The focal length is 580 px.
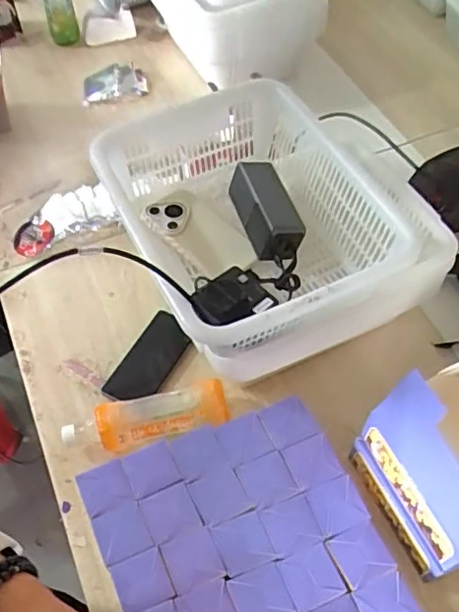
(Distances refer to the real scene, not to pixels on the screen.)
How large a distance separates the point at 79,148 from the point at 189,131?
41.2 centimetres

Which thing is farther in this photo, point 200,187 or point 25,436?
point 25,436

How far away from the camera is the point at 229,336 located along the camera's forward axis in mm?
562

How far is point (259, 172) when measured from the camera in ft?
2.52

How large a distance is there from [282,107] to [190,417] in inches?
17.61

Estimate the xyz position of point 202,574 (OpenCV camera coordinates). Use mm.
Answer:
(-30, 301, 629)

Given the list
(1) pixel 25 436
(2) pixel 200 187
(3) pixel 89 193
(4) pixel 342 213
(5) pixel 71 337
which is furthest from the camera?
(1) pixel 25 436

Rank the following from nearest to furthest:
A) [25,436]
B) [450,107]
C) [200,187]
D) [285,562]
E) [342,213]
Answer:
[285,562]
[342,213]
[200,187]
[450,107]
[25,436]

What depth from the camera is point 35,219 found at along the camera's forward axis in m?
1.04

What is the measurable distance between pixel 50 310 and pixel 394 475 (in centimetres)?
57.1

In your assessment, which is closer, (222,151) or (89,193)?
(222,151)

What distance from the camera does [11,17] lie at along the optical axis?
1.32 metres

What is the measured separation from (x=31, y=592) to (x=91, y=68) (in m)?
1.24

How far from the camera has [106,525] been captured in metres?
0.67

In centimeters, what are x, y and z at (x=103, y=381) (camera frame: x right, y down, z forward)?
(-18.7, 11.3, 85.4)

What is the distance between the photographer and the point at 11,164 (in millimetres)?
1101

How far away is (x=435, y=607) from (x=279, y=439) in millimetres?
273

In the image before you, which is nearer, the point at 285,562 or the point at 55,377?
the point at 285,562

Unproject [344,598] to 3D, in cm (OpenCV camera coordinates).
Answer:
(12.6, 32.2, 61.7)

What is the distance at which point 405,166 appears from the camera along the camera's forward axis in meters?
1.03

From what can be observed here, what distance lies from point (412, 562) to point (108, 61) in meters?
1.17

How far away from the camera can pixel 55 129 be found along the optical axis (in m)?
1.25

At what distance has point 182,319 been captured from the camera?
574mm
